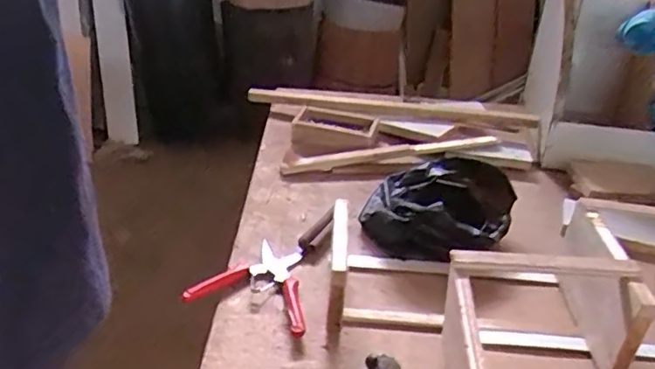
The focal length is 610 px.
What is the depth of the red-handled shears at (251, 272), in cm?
74.6
